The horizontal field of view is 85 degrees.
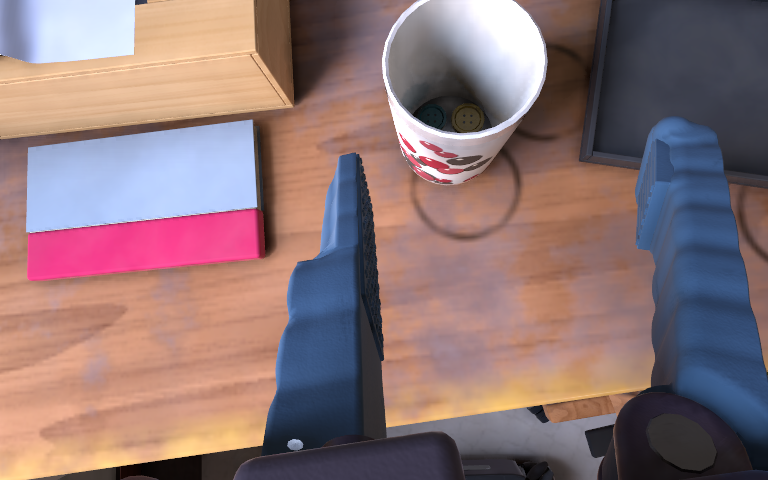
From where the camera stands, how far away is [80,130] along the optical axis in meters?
0.34

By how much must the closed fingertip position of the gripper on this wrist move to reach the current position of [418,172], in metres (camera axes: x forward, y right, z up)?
(0.093, 0.032, 0.021)

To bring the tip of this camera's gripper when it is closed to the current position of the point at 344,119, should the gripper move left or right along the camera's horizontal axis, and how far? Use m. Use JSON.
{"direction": "left", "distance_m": 0.022}

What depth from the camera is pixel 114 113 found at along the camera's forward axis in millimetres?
312

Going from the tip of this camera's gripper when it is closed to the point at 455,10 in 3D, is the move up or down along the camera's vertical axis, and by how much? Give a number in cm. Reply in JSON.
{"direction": "up", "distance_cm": 9.5}

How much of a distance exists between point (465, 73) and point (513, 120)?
9.7 centimetres

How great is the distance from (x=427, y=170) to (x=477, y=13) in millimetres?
93

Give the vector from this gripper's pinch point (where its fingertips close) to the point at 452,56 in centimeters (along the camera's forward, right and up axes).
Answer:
(6.0, 5.1, 8.8)

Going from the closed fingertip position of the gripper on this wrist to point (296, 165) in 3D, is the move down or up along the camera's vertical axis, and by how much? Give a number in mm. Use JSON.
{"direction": "up", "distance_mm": 30}

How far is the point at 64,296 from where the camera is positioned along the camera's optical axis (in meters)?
0.32

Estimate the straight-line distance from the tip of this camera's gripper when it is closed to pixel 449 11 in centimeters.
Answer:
10.6

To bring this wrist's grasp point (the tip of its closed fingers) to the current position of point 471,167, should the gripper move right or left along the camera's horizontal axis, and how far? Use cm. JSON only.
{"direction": "right", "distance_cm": 6.2}

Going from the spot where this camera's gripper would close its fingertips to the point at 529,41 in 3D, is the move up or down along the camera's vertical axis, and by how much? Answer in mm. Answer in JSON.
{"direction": "up", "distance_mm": 73}

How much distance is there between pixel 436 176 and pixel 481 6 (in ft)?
0.34

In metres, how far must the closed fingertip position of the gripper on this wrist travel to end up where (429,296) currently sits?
0.12

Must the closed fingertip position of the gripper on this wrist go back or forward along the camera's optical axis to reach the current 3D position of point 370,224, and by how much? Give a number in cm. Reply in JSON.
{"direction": "back", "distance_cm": 2.6}

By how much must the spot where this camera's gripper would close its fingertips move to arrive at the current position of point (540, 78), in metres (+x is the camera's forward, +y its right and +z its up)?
(-0.002, 0.083, 0.050)

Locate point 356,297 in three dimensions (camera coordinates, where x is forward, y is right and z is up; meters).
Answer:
(0.117, -0.008, -0.016)

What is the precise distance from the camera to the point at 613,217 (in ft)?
0.96

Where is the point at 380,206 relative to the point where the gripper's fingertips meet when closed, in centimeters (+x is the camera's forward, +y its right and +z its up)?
(10.7, 0.5, -0.2)
